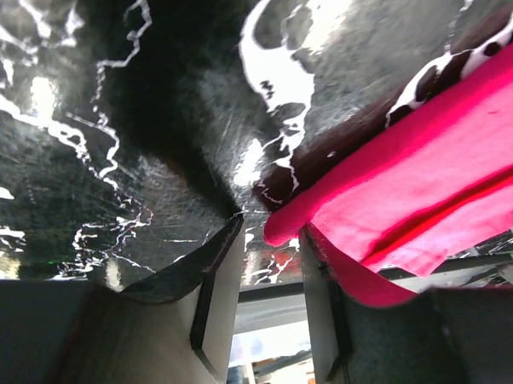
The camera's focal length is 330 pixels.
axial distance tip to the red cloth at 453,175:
0.019 m
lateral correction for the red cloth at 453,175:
Right
